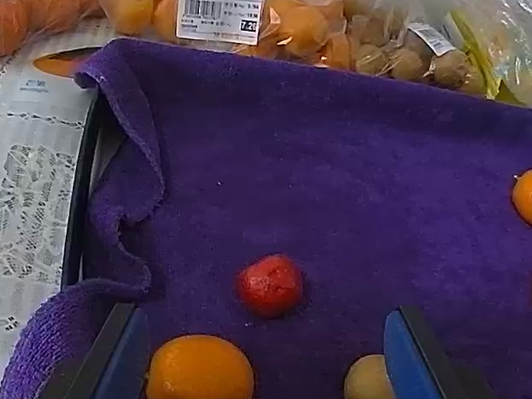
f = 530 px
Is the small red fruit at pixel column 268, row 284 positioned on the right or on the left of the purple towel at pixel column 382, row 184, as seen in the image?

left

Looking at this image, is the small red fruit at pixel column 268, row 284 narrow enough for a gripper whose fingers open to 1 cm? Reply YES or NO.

NO.

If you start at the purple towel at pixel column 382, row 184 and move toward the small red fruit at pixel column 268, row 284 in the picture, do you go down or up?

down

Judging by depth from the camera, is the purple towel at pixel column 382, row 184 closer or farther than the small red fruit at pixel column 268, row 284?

farther

